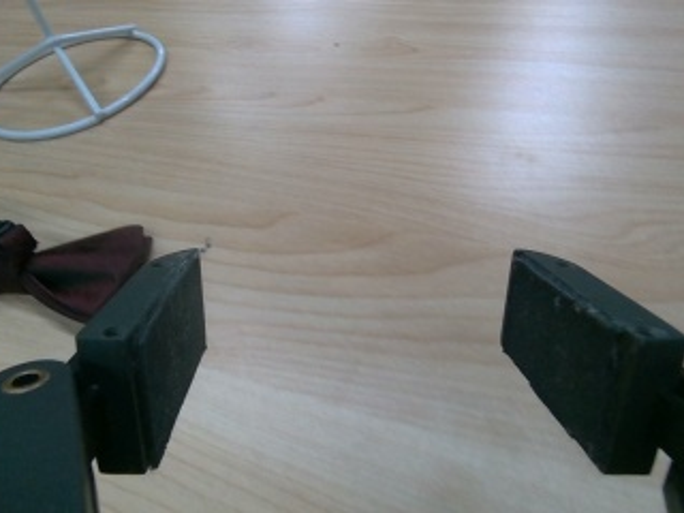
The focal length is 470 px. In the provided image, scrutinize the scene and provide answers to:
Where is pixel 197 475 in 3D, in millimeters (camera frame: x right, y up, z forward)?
(-50, -75, 157)

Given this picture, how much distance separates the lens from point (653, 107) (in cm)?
25.0

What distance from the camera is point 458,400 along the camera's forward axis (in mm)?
166

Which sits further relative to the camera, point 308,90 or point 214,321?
point 308,90

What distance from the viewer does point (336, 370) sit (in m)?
0.18

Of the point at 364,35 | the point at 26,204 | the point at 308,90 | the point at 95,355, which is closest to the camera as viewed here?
the point at 95,355

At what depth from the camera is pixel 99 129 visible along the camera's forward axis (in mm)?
288

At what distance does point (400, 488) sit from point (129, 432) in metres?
0.11

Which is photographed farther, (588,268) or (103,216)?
(103,216)

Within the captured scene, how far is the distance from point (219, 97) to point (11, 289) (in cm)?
16.6

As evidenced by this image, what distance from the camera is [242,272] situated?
0.681 feet

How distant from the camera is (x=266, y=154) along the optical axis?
0.26m

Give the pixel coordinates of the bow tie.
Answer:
(26,266)

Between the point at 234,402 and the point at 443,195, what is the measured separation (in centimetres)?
13.4

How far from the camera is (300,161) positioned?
0.823 feet

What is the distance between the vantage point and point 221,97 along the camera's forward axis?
0.972ft

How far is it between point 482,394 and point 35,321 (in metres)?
0.19

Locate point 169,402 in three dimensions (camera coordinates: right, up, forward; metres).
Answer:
(-0.030, -0.025, 0.079)
